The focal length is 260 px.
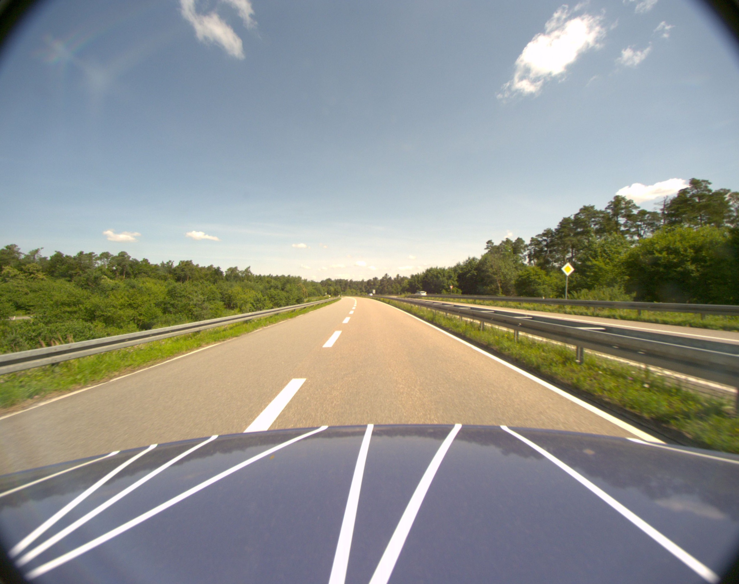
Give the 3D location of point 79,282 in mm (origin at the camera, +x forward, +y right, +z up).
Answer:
(40901, -45856, 1921)

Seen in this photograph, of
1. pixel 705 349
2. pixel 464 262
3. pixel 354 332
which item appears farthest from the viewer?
pixel 464 262

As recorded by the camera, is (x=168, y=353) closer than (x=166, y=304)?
Yes

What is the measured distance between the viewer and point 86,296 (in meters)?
34.9

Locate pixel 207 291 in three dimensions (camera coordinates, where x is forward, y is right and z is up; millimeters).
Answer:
(62067, -39211, 754)

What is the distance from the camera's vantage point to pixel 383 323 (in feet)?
45.3

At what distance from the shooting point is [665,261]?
23.3 m

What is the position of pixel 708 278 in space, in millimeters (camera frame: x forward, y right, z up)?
(21144, 27508, 1311)

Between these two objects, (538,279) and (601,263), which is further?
(538,279)

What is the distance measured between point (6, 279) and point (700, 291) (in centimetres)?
15123

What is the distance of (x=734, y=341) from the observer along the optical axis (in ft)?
22.6

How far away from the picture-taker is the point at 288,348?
8.10 m

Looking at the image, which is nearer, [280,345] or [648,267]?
[280,345]

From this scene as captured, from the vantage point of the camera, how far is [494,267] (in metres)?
61.1

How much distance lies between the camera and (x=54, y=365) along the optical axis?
4.71 m

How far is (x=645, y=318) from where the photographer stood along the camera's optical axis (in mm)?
10435

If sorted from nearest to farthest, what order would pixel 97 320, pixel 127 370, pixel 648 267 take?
pixel 127 370
pixel 648 267
pixel 97 320

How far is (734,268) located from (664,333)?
2136 cm

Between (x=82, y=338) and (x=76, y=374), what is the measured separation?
2231 centimetres

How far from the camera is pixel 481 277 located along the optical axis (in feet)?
218

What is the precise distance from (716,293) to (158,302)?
238ft

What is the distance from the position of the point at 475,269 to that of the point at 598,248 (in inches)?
1220

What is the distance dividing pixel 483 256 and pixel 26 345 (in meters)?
78.1
